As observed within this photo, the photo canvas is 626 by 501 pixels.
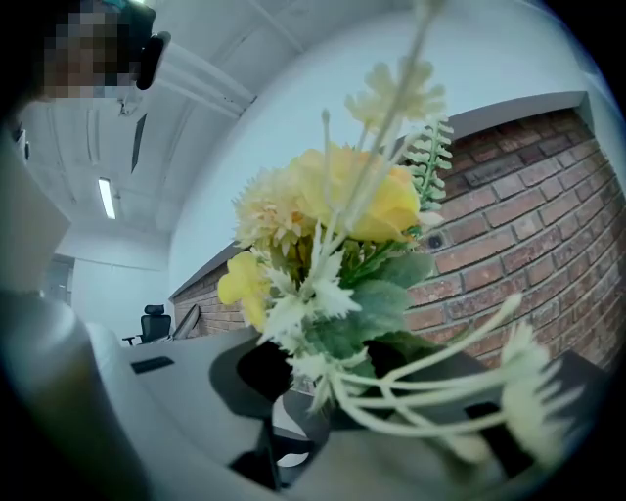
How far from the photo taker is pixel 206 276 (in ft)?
3.741

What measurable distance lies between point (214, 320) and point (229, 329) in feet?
0.905

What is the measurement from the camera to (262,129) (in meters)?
0.647

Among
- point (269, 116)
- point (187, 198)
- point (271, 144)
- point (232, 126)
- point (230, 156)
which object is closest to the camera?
point (271, 144)

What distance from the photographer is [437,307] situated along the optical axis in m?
0.284

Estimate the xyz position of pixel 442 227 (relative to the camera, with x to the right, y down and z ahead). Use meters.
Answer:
(0.329, -0.052, 0.303)

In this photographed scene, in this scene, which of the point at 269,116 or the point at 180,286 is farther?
the point at 180,286

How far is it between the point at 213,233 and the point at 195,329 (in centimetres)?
137.1

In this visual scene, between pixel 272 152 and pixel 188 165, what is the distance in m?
1.604

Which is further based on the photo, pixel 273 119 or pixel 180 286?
pixel 180 286

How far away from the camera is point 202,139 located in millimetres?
1081

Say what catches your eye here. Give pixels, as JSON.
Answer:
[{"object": "flowers", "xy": [323, 225]}]

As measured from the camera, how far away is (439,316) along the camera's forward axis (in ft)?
0.909

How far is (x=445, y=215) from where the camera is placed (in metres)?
0.301

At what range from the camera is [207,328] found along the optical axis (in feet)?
3.415

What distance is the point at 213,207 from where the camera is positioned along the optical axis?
32.70 inches

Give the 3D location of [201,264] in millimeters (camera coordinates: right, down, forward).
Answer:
(-749, 113, 848)

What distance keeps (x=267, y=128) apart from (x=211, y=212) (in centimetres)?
61.9
